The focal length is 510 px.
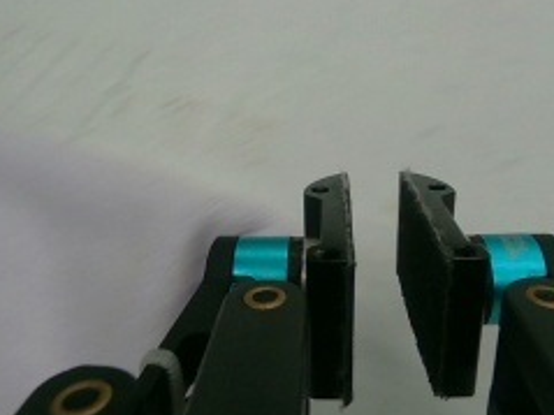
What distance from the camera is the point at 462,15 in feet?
0.634

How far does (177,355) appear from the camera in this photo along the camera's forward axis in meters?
0.069

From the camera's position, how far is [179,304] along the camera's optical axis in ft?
0.473

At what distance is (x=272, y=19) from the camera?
21.4 cm

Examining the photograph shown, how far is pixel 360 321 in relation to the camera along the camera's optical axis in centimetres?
13.0

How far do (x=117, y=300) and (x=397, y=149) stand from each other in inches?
3.80

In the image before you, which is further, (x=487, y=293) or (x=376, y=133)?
(x=376, y=133)

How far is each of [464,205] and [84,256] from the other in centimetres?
11.6

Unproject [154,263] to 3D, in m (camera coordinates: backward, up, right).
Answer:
(-0.154, -0.017, -0.036)

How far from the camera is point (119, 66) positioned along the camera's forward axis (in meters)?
0.215

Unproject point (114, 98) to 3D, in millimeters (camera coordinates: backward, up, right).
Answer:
(-203, 43, -63)

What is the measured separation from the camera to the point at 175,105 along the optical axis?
0.636 feet

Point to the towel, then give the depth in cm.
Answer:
(5,270), 16.4 cm

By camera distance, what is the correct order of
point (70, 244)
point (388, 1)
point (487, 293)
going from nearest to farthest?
point (487, 293)
point (70, 244)
point (388, 1)

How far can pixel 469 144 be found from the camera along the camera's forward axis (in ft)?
0.511

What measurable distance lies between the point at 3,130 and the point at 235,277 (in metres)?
0.161

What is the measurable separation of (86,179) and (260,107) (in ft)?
0.214

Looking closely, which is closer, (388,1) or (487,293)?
(487,293)
